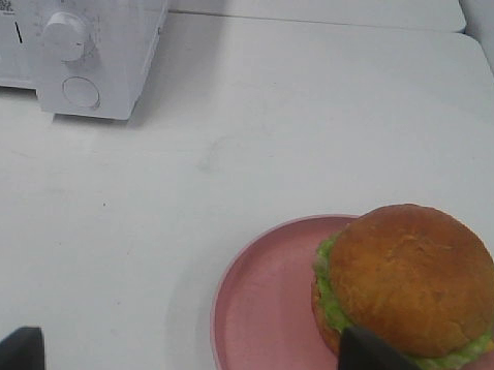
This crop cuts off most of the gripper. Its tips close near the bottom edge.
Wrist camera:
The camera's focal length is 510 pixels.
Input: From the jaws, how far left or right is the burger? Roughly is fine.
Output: Right: 0.13 m.
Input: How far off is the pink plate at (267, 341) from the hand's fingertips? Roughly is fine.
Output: 0.26 m.
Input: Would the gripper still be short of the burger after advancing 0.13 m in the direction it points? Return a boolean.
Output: True
